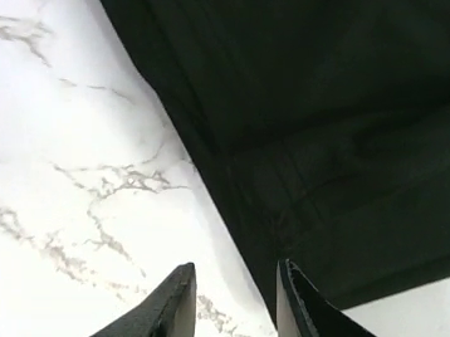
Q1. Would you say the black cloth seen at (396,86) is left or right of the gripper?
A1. right

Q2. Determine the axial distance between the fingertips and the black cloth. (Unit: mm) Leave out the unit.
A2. 66

